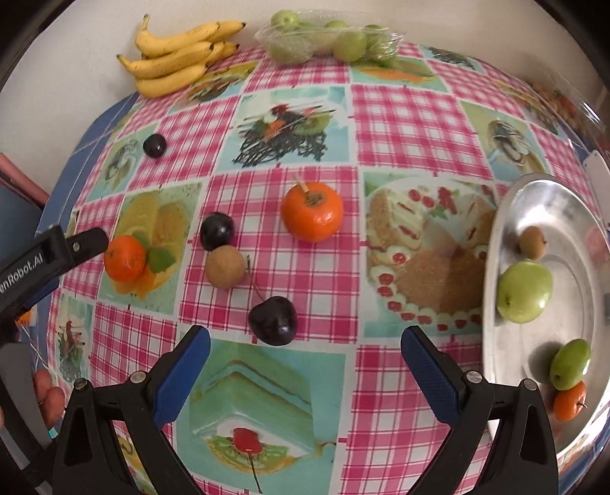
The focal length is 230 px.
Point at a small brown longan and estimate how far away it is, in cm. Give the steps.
Pixel: (225, 265)
Opposite edges: (206, 277), (243, 257)
Span in pixels = sqrt((243 - 206)**2 + (277 - 257)**2) = 42 px
Actual span ~ 2.5 cm
Depth = focal length * actual span / span in pixels = 230 * 2.5 / 42 = 13.7 cm
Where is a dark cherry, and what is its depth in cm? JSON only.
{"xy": [155, 145], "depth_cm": 19.4}
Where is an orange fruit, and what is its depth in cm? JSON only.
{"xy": [126, 255], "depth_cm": 14.2}
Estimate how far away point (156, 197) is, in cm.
18.8
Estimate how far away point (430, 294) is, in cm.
12.8
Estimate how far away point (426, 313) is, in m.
0.125
